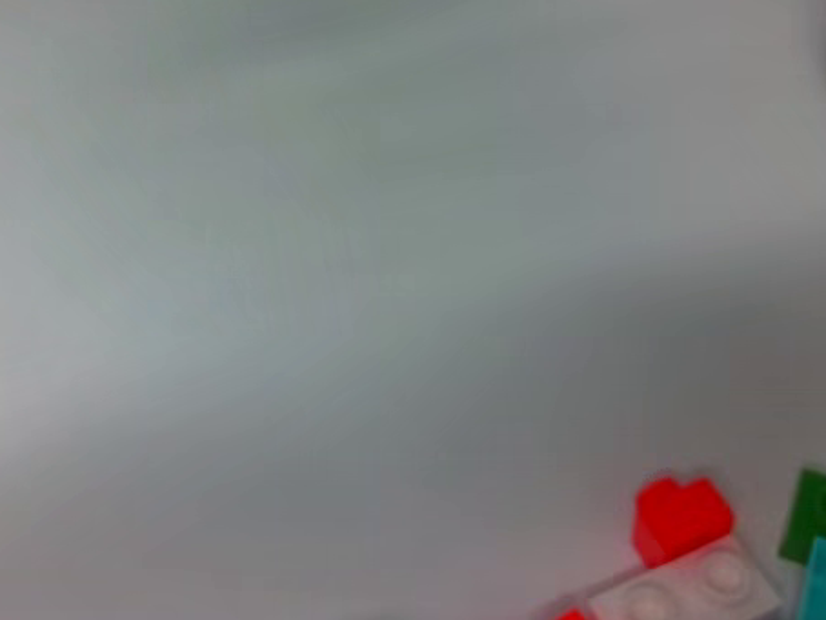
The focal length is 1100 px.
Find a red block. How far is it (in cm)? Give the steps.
Position in the image: (681, 515)
Edges: (632, 533), (722, 495)
Span in the image = sqrt((722 - 632)**2 + (533 - 495)**2) = 98 px
Real span ~ 1.9 cm
Distance from the camera = focal length * real span / span in the image = 1100 * 1.9 / 98 = 21.3 cm
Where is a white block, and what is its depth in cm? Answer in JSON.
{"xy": [686, 593], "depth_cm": 21.1}
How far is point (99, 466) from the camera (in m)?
0.261
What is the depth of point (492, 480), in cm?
24.0
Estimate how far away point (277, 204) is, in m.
0.305
